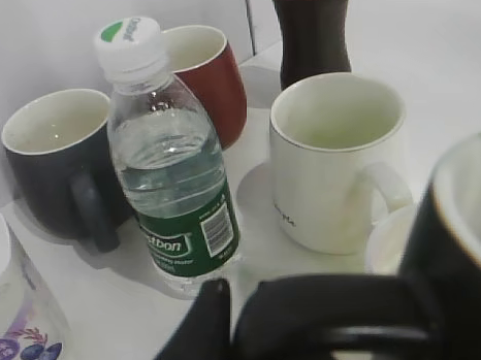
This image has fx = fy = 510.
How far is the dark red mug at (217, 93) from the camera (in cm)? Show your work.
Real size ≈ 10.6 cm
Edges: (186, 26), (238, 137)
Size in the image = √((238 - 186)² + (137 - 26)²) = 123 px
Distance = focal length · real size / size in the image = 510 · 10.6 / 123 = 44.0 cm
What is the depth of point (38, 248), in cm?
38.8
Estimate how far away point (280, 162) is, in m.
0.314
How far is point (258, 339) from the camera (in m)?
0.081
